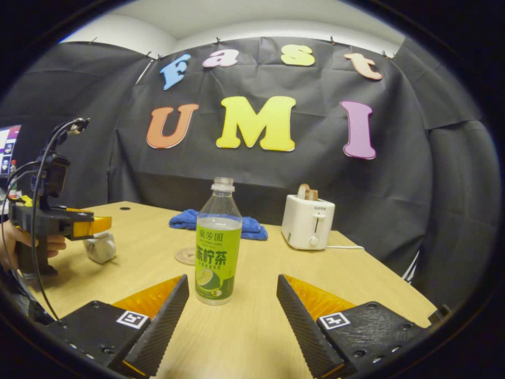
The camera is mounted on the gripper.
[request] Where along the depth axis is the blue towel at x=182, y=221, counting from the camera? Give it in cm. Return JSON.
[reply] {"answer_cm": 59.2}
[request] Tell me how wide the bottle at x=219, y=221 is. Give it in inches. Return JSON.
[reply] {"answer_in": 2.1}
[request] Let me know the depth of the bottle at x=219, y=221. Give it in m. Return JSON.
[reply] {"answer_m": 0.203}
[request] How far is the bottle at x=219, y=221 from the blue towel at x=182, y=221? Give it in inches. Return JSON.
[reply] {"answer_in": 16.9}
